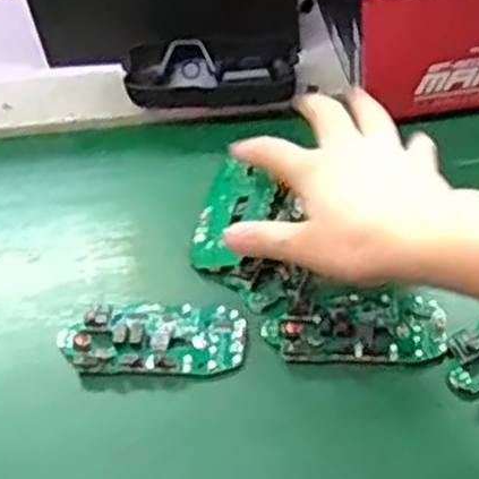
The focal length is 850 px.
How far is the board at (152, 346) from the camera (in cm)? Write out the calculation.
Edges: (57, 339), (247, 343)
True size: about 10.3 cm
Size in pixels = sqrt((247 - 57)^2 + (343 - 339)^2) = 190 px
Depth = focal length * true size / size in pixels = 850 * 10.3 / 190 = 46.1 cm
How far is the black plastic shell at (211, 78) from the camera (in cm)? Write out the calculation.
Edges: (124, 75), (297, 75)
True size: about 11.5 cm
Size in pixels = 297 - 124 = 173 px
Depth = focal length * true size / size in pixels = 850 * 11.5 / 173 = 56.5 cm
